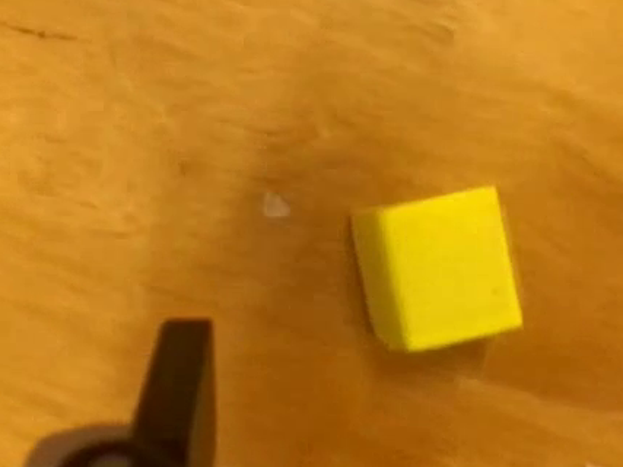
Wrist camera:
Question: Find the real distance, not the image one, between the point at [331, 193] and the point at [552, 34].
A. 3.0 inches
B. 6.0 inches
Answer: A

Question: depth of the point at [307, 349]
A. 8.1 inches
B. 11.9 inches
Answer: B

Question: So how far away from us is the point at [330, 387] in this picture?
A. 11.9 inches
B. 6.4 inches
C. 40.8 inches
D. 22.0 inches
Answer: A

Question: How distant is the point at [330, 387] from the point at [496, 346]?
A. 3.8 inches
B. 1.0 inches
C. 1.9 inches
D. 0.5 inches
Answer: C

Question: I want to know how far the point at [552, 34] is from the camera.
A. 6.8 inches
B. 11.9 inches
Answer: B

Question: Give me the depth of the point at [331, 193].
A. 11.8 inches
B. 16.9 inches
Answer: A

